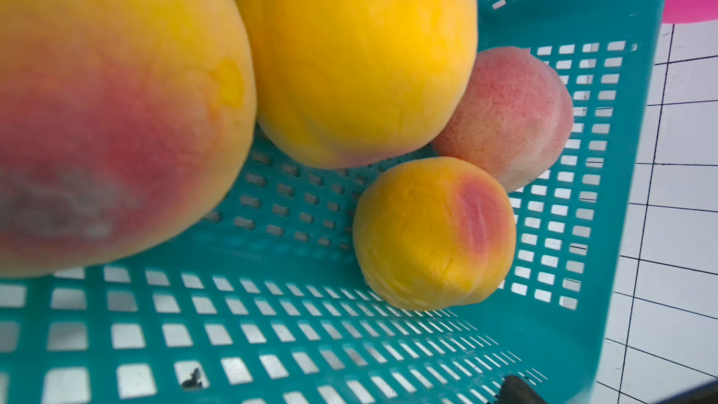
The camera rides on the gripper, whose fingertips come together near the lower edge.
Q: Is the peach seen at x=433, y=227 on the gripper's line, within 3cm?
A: nope
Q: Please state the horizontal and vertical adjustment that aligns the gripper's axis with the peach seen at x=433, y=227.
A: right: 3.2cm and up: 3.1cm
